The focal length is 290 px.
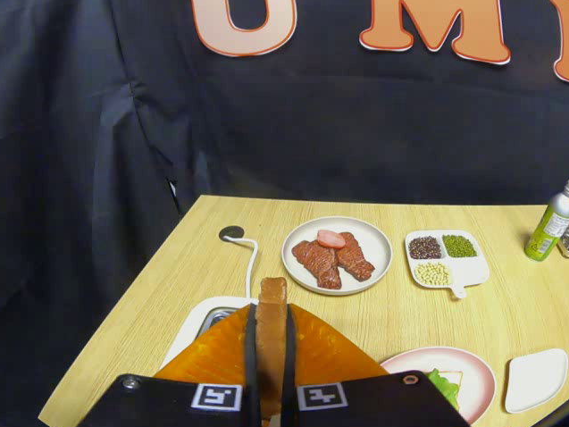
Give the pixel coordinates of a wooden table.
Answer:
[522, 300]

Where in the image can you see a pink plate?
(479, 381)

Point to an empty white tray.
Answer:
(537, 380)

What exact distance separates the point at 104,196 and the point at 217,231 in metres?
0.415

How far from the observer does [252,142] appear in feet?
2.618

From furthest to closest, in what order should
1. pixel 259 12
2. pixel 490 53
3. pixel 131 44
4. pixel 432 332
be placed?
pixel 131 44 > pixel 259 12 > pixel 490 53 > pixel 432 332

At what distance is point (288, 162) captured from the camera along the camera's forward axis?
79.8 centimetres

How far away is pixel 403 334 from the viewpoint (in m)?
0.360

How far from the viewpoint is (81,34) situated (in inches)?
19.72

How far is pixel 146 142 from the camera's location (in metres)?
0.801

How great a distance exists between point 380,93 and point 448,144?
223 mm

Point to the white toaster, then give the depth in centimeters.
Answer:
(204, 319), 24.8 centimeters

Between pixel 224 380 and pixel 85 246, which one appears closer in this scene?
pixel 224 380

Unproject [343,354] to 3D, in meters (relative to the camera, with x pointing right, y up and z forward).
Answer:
(0.023, -0.061, 0.097)

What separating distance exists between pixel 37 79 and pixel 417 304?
0.980 metres

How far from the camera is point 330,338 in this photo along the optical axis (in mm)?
111

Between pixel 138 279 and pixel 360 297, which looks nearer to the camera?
pixel 360 297

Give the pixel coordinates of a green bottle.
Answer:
[551,223]

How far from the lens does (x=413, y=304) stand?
40.6cm

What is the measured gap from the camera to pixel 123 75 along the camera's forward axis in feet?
2.206

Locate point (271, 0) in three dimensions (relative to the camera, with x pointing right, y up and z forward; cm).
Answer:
(-2.2, 54.9, 49.3)

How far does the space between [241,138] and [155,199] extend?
373 millimetres
